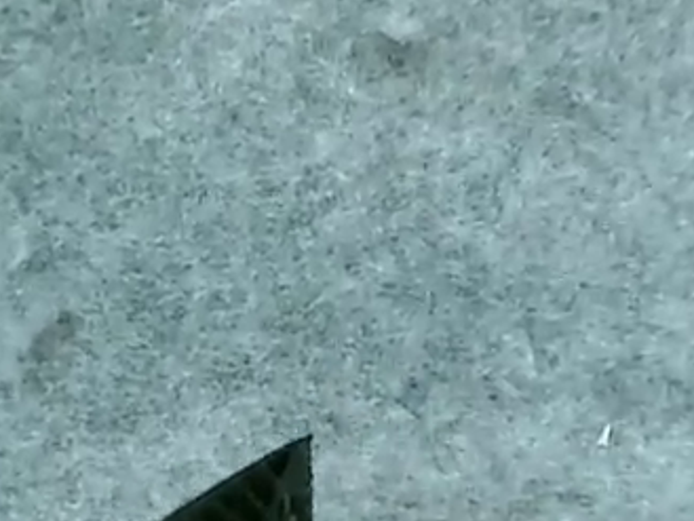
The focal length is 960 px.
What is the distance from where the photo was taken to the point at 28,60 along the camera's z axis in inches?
5.34

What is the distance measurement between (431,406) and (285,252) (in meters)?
0.033

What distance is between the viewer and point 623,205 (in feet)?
0.446

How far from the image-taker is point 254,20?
13.1 cm

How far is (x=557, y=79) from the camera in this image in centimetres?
13.1

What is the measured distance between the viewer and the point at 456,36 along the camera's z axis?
5.13 inches

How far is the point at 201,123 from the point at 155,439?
0.174 feet

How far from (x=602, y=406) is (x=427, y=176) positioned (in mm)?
45

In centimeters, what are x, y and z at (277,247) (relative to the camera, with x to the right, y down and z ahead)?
(-1.0, -0.2, 14.2)

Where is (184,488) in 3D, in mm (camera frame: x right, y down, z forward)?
(-27, 38, 158)

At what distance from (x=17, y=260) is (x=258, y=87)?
46 millimetres

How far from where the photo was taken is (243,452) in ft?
0.508

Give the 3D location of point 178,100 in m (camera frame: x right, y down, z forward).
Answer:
(-0.024, -0.022, 0.136)

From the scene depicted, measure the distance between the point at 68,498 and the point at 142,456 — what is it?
0.053 feet

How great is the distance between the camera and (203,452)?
0.509ft

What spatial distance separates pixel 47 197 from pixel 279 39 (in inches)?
1.65

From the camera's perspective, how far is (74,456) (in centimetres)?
15.7

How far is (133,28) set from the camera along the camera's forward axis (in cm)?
13.3
